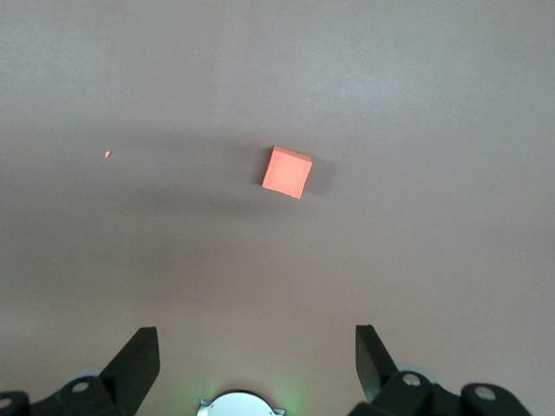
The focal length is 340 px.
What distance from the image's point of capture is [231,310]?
664 millimetres

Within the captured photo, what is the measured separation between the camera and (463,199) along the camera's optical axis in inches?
22.69

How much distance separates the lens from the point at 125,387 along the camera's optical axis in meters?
0.118

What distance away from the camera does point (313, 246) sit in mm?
615

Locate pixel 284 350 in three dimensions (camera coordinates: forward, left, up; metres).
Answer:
(0.687, -0.009, -0.290)

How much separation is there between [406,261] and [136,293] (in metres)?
0.524

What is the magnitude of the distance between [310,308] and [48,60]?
24.71 inches

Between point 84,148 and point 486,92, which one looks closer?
point 486,92

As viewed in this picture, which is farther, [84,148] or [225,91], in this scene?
[84,148]

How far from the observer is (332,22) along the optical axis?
50.5 cm

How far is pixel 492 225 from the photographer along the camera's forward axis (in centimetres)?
58.7

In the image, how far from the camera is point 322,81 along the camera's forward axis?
530 mm

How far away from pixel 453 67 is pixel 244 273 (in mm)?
495

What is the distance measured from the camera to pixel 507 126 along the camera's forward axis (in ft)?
1.763

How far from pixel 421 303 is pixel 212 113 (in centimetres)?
52.0

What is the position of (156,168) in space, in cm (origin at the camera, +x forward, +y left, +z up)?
(58.6, 21.5, 7.1)

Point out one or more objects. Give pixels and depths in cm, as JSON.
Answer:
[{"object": "orange block", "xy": [288, 172], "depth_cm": 51.6}, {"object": "tiny orange crumb", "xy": [107, 154], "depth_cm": 58.2}]

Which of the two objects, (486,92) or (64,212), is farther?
(64,212)
